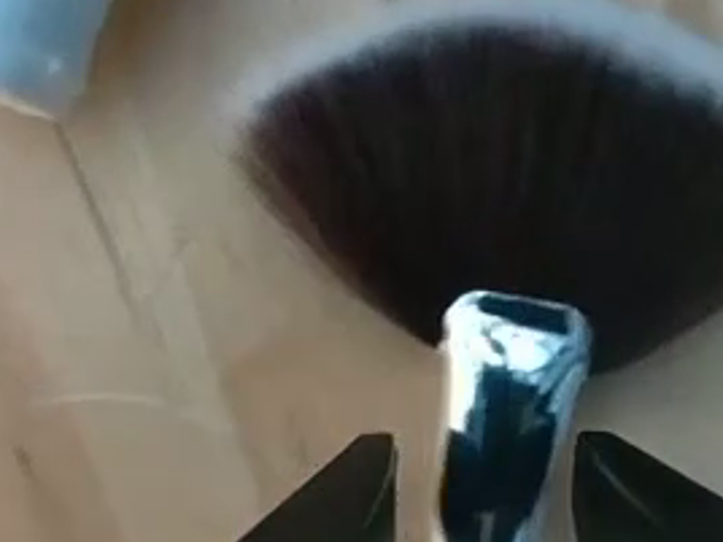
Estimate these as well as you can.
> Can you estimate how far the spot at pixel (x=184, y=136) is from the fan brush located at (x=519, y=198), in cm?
4 cm
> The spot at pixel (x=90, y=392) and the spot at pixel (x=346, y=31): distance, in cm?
6 cm
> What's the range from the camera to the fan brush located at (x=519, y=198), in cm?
10 cm
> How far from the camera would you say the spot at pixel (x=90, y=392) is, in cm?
11 cm
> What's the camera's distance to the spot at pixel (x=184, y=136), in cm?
11 cm
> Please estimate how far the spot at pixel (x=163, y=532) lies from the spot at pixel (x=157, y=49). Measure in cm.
6 cm
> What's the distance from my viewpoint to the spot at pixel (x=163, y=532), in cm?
11 cm
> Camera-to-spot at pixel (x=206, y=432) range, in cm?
11 cm
